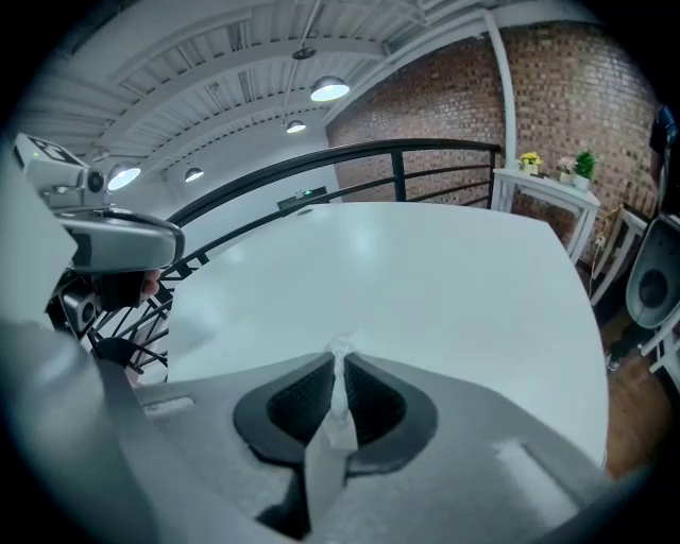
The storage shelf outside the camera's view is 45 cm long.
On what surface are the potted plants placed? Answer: The potted plants are placed on a small white table.
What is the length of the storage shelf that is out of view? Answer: The storage shelf is 45 cm long.
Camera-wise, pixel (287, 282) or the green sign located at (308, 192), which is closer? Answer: pixel (287, 282)
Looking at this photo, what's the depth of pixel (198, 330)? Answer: approx. 19.2 centimetres
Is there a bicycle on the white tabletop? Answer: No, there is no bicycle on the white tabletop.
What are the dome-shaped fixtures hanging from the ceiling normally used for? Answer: They are normally used for lighting a room.
